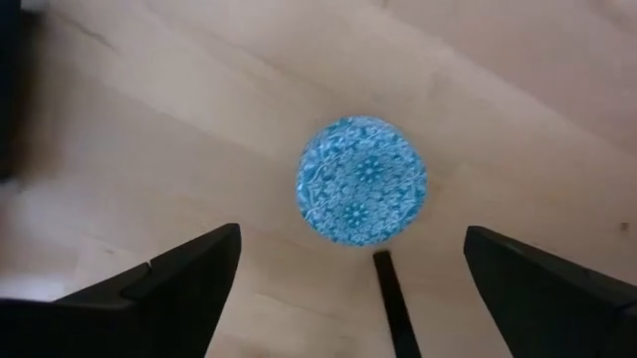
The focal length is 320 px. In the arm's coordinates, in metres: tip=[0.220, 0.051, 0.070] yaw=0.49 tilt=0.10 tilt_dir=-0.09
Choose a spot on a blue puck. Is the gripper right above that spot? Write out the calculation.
Blue puck: at (362, 179)
Where the gripper would land: (335, 187)
Error right in the picture ≈ 0.013 m
Error up in the picture ≈ 0.003 m
Picture right, in the arm's axes = (cos(yaw), sin(yaw)) = (cos(0.49), sin(0.49)) = (0.882, 0.471)
Picture up, in the arm's axes = (-sin(yaw), cos(yaw)) = (-0.471, 0.882)
Move = error right × picture right + error up × picture up = 0.013 × (0.882, 0.471) + 0.003 × (-0.471, 0.882) = (0.010, 0.009) m
Goal = tip + move = (0.220, 0.051) + (0.010, 0.009) = (0.230, 0.060) m
Length of the move = √(0.010² + 0.009²) = 0.013 m
Lined up (within 0.02 m)? 0.013 < 0.02, so yes
